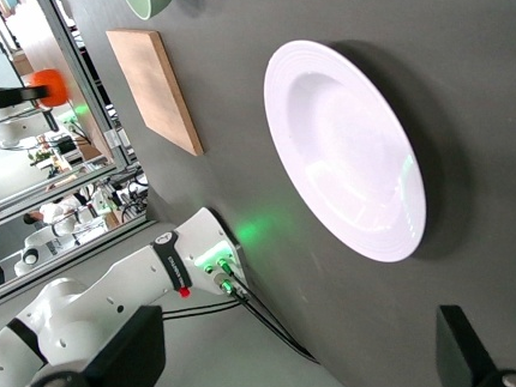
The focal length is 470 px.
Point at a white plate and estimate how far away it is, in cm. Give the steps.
Pixel: (345, 150)
Edges: (290, 42), (400, 260)
Size in the image = √((400 − 290)² + (260 − 42)²) = 244 px
Actual size ≈ 21.1 cm
Distance from the camera = focal length × actual size / size in the image = 470 × 21.1 / 244 = 40.6 cm
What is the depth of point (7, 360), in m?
0.82
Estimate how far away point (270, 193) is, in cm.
68.9
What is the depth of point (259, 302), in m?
0.95
